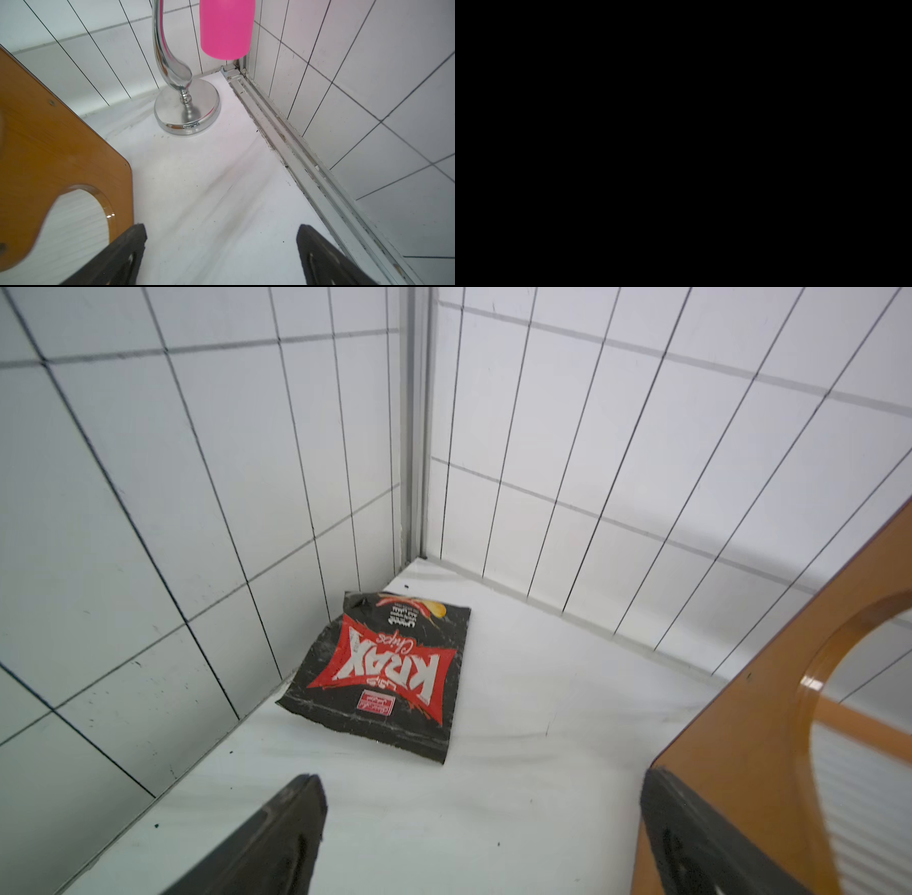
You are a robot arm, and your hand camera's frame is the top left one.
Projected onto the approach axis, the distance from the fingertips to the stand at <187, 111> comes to 26.5cm.
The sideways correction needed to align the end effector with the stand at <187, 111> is 7.7cm to the left.
